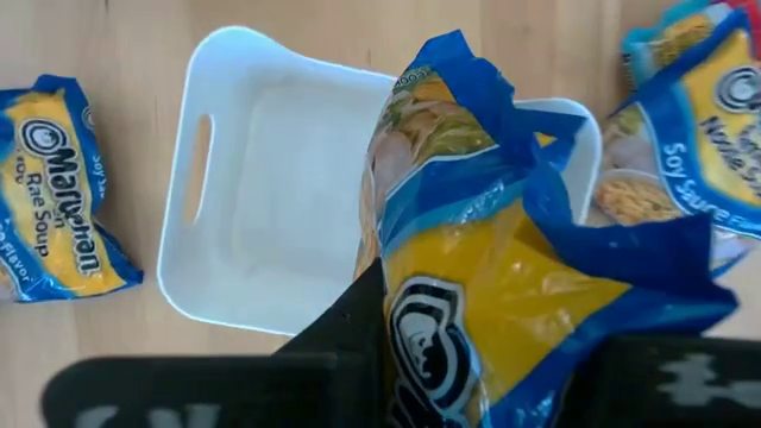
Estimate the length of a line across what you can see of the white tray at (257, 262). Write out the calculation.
True span ≈ 18.6 cm
Opposite edges: (237, 326), (295, 54)
Span in the image = √((295 − 237)² + (326 − 54)²) = 278 px
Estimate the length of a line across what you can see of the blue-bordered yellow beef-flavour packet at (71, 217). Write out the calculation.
True span ≈ 13.2 cm
Opposite edges: (71, 79), (71, 299)
Span in the image = 299 − 79 = 220 px
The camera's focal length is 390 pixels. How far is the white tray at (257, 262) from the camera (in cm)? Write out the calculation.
Depth = focal length × true span / span in the image = 390 × 18.6 / 278 = 26.1 cm
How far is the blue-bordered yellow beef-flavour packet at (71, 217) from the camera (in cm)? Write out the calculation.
Depth = focal length × true span / span in the image = 390 × 13.2 / 220 = 23.4 cm
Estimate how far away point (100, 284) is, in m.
0.236
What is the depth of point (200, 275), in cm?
25.8
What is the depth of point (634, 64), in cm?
24.6
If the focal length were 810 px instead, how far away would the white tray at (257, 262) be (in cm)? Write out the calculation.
Depth = focal length × true span / span in the image = 810 × 18.6 / 278 = 54.2 cm
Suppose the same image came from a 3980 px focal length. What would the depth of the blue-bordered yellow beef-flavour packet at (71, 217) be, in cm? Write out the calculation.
Depth = focal length × true span / span in the image = 3980 × 13.2 / 220 = 238.8 cm
